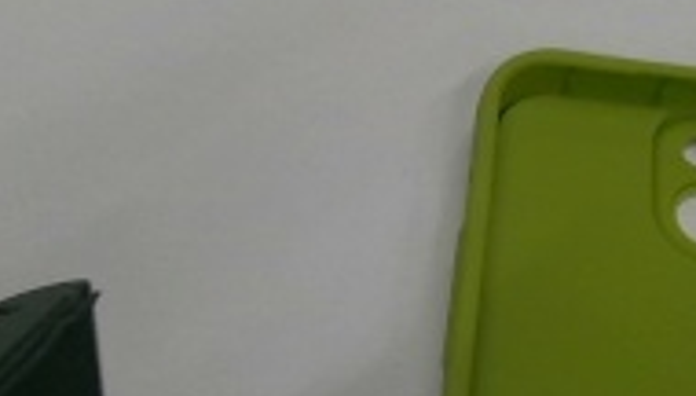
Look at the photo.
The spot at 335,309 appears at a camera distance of 6 inches.
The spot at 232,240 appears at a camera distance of 6 inches.
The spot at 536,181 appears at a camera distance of 6 inches.
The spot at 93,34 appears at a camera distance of 7 inches.
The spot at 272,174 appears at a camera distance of 7 inches.
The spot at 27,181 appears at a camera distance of 7 inches.
